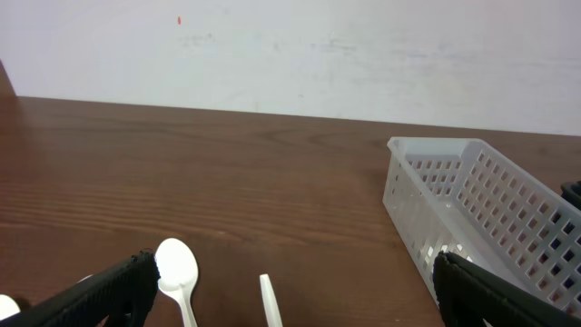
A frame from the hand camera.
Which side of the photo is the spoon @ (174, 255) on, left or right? left
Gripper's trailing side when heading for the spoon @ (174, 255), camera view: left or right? right
